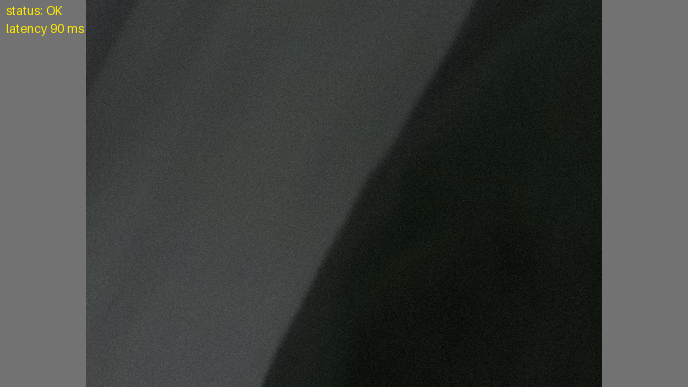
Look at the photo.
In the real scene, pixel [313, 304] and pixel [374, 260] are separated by three centimetres, point to point.
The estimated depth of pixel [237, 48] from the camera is sixty-six centimetres.
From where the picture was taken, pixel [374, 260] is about thirty-two centimetres away.
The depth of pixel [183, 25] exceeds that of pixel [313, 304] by forty-three centimetres.
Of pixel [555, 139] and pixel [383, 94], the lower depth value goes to pixel [555, 139].
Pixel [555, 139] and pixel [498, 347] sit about five centimetres from each other.
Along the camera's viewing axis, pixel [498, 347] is twenty-eight centimetres out.
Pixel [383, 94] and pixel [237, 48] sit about twenty centimetres from each other.
